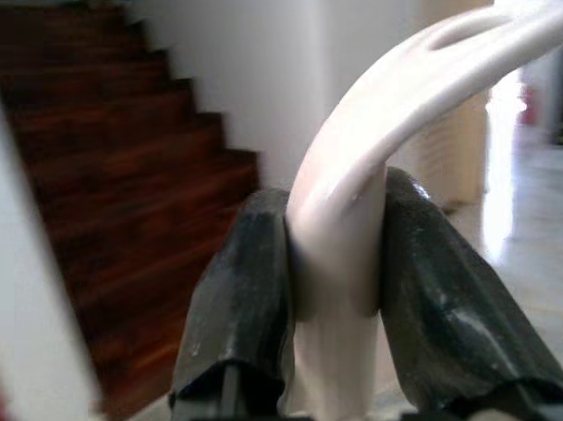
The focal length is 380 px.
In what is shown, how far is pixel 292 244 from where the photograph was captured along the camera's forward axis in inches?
2.77

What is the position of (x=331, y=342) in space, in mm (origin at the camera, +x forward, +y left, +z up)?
(83, -11, -29)

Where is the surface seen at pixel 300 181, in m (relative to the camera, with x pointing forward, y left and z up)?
(0.068, -0.004, 0.005)

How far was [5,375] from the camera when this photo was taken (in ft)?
2.693

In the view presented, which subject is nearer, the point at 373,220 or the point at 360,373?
the point at 373,220

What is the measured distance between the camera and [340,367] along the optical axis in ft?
0.289

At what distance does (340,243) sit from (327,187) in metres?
0.011

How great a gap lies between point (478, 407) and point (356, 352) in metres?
0.032

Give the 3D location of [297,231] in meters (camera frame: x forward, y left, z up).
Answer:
(0.069, -0.003, -0.004)

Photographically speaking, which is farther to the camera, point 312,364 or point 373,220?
point 312,364

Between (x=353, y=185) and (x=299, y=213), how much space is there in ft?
0.037

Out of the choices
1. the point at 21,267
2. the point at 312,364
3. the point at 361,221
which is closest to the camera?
the point at 361,221

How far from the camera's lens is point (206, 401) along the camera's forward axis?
8.0cm

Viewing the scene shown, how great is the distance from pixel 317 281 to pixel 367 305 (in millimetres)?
14

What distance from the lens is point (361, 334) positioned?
3.26 inches

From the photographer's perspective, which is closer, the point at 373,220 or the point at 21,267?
the point at 373,220

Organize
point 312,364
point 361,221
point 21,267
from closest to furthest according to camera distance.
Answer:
1. point 361,221
2. point 312,364
3. point 21,267

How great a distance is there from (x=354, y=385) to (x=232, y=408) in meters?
0.032

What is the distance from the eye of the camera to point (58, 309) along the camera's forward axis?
89.0 centimetres

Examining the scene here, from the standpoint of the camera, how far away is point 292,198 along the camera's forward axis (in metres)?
0.070

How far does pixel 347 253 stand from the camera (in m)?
0.068

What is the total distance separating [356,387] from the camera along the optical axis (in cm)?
9.3
